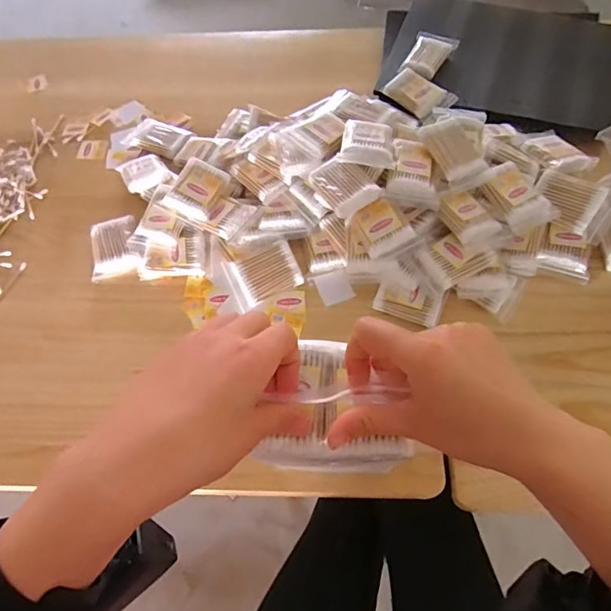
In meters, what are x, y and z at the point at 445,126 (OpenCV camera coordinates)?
(0.168, -0.214, 0.560)

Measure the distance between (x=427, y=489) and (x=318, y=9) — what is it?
2.04m

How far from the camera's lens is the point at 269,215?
58.4cm

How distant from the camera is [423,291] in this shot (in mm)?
543

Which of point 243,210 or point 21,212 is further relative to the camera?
point 21,212

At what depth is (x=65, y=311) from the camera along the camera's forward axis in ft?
1.92

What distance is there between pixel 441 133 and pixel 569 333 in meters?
0.28

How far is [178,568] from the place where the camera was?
93.1 cm

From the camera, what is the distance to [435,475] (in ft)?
1.51

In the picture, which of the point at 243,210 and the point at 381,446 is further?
the point at 243,210

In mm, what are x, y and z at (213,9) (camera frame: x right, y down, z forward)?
(-379, -1218, 1920)

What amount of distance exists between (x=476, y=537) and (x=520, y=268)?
12.22 inches

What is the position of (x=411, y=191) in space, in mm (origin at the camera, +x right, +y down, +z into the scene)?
(122, -132, 540)

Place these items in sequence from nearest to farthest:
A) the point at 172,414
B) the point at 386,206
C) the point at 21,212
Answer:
the point at 172,414 < the point at 386,206 < the point at 21,212

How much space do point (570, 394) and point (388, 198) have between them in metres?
0.29

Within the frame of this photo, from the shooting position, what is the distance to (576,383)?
51.5cm

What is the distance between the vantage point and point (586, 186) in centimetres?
55.2

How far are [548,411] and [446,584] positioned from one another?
1.181ft

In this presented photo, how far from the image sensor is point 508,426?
0.794 feet

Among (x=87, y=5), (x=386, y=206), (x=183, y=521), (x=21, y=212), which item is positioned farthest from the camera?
(x=87, y=5)

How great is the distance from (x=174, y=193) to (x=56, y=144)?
0.955 feet

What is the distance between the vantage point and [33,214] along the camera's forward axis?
65.3 centimetres

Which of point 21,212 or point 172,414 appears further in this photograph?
point 21,212
